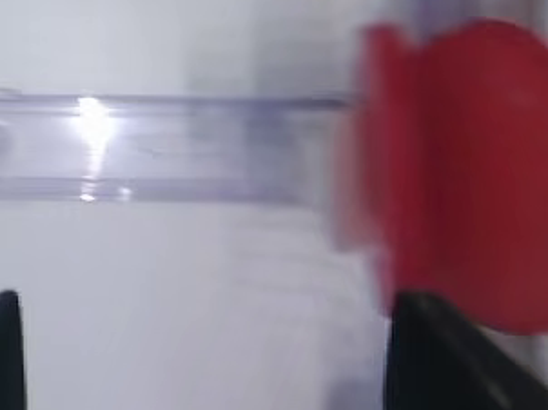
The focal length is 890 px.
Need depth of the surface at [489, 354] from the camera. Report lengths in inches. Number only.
4.0

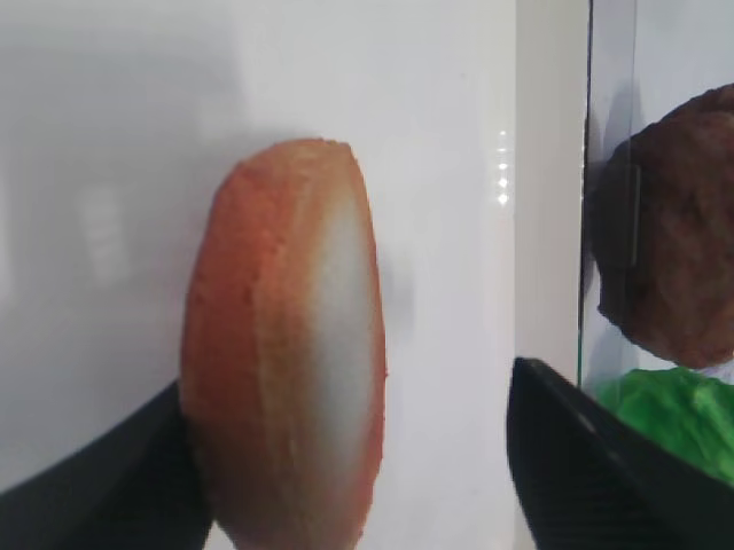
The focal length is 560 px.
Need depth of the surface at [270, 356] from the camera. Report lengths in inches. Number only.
3.4

